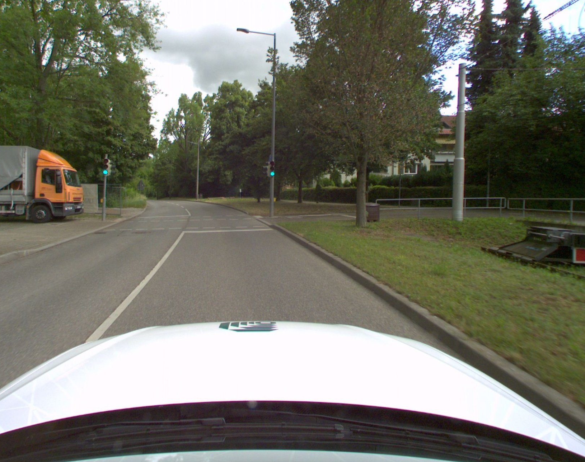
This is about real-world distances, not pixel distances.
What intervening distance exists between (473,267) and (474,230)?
968cm

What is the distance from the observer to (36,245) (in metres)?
8.97

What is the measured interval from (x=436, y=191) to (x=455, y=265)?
21.7 meters

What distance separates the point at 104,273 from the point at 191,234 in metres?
5.93

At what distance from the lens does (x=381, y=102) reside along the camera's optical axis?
10887mm

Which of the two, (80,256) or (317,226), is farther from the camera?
(317,226)

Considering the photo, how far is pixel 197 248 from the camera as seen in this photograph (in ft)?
30.0

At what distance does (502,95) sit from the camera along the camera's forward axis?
70.2ft

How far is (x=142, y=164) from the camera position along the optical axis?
33.2 metres

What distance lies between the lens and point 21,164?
548 inches

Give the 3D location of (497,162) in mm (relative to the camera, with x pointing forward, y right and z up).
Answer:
(22038, 11737, 4094)

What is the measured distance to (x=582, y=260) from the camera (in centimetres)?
990

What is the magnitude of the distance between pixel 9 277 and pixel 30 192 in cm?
1135

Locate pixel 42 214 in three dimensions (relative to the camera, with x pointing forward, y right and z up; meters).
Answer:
(14.59, -11.57, 0.68)

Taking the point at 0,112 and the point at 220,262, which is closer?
the point at 220,262

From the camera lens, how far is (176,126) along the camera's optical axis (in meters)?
63.4

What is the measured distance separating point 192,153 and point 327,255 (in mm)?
63835

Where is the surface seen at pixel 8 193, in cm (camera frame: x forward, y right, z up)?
(1401, -1290, 158)

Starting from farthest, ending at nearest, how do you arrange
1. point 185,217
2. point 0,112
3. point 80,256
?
point 185,217, point 0,112, point 80,256

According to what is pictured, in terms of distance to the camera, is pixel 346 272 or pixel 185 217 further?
pixel 185 217

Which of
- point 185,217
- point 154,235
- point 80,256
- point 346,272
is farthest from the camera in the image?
point 185,217

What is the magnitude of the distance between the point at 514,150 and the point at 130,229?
2147 centimetres

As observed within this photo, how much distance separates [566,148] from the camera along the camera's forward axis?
847 inches
